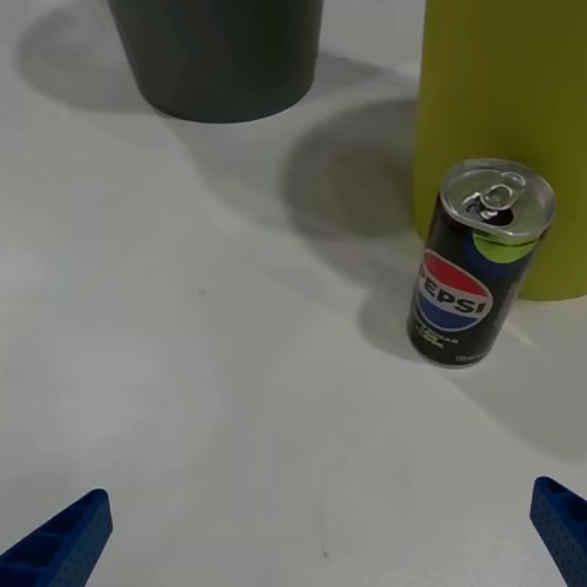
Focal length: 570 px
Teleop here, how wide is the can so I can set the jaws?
Approx. 4.8 centimetres
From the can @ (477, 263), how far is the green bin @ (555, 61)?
Approx. 8.8 centimetres
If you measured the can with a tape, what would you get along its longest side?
Approx. 11.2 centimetres
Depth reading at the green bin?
Approx. 23.1 centimetres
